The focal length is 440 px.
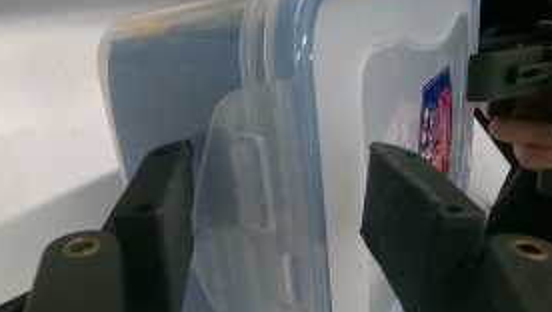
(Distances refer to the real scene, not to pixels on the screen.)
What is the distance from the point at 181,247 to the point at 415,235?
0.05 meters

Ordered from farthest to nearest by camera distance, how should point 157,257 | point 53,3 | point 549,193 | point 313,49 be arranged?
point 549,193, point 53,3, point 313,49, point 157,257

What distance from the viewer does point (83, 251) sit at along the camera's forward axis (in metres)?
0.07

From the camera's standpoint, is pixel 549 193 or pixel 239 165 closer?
pixel 239 165

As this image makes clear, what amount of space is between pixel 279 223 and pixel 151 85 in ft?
0.18

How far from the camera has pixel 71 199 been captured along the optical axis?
162 mm

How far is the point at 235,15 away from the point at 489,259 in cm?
7.4

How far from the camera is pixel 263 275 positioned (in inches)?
4.26

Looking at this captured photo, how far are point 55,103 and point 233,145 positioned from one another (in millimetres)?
112

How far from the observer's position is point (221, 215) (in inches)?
4.41

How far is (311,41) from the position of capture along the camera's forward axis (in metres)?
0.10

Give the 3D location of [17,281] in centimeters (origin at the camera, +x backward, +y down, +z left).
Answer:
(-13.4, 4.1, 8.5)

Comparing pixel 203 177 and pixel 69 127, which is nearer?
pixel 203 177

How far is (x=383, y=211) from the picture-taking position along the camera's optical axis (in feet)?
0.34

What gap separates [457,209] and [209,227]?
0.06 meters

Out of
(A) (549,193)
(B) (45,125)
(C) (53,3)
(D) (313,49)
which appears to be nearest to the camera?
(D) (313,49)

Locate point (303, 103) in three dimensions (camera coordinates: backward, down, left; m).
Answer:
(-0.097, -0.012, -0.006)

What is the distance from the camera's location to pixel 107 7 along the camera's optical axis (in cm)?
22.9

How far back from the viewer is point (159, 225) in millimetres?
78

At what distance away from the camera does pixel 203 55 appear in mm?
107

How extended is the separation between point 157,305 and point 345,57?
8.0cm

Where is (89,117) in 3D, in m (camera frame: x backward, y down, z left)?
(-0.186, -0.017, 0.082)

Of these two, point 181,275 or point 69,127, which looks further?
point 69,127
